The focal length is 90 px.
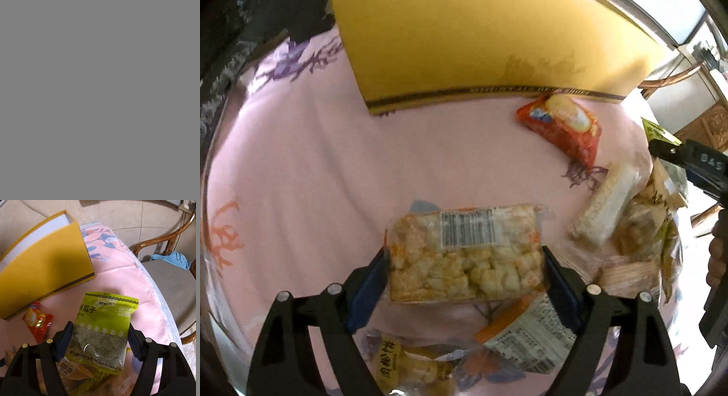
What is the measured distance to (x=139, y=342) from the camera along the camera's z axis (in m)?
0.071

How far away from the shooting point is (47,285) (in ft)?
0.485

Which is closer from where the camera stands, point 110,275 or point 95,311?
point 95,311

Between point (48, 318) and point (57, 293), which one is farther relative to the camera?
point (57, 293)

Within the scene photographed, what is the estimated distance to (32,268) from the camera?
10.3cm

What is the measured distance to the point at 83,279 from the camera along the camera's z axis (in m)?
0.176

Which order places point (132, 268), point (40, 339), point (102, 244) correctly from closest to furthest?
point (40, 339) → point (132, 268) → point (102, 244)

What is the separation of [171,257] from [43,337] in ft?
2.581

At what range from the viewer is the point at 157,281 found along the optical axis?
0.419 metres

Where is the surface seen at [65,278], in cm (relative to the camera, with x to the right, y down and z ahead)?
(-5.8, -3.4, 15.2)

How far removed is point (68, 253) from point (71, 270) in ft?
0.117

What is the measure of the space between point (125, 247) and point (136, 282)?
11.0 cm

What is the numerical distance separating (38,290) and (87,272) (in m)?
0.098

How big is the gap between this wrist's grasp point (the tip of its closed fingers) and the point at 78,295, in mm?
76

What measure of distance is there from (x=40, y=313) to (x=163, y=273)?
59.3 cm

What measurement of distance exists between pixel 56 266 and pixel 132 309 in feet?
0.399

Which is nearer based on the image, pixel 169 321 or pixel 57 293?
pixel 169 321

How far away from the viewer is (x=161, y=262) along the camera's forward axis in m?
0.471

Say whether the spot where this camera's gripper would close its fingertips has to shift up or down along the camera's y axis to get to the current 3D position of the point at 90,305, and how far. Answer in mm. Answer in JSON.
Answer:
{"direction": "up", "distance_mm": 28}

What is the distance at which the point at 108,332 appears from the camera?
0.309ft

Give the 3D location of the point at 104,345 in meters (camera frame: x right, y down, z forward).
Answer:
(0.006, 0.049, 0.087)

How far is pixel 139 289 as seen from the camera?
0.159 metres

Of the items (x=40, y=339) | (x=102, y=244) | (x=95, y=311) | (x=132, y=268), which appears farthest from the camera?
(x=102, y=244)

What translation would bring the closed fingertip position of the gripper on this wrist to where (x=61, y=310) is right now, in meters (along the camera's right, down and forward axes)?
(-0.076, -0.012, 0.043)

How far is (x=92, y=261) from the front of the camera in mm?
208

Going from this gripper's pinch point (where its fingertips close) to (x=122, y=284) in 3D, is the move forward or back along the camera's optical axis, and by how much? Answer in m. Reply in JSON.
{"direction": "forward", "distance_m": 0.041}

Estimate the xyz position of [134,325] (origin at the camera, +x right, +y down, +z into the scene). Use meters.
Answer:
(0.060, 0.044, 0.138)
